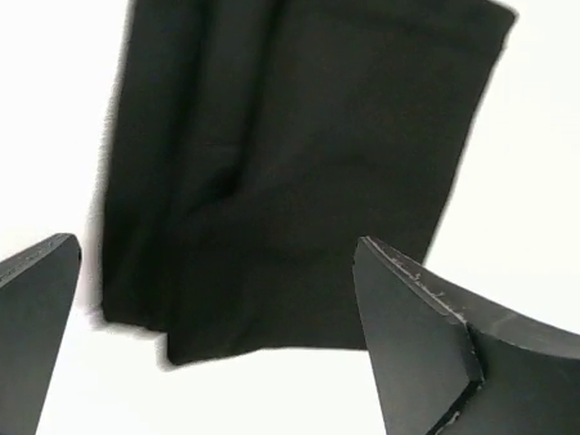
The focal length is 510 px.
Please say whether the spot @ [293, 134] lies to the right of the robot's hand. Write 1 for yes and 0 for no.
1
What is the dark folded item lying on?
It is lying on a bright white surface.
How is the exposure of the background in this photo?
Very bright and overexposed
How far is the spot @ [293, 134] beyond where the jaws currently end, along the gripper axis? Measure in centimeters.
The spot @ [293, 134]: 8.3 centimetres.
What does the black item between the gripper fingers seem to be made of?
Fabric
